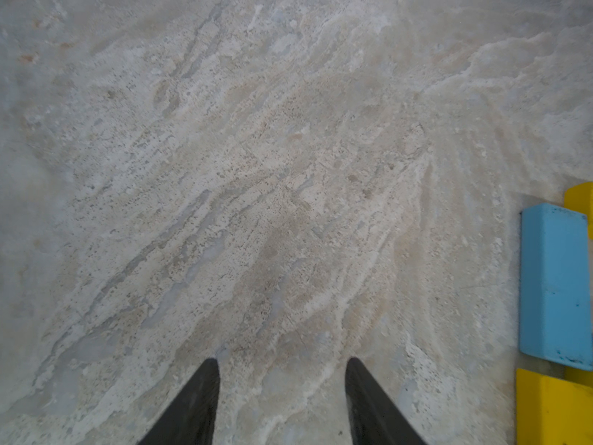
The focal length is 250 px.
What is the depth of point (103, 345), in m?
0.136
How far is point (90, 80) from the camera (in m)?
0.171
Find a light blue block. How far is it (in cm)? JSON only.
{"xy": [556, 312], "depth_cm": 14.2}
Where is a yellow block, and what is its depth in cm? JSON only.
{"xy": [556, 404], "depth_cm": 13.1}
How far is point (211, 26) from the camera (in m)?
0.187
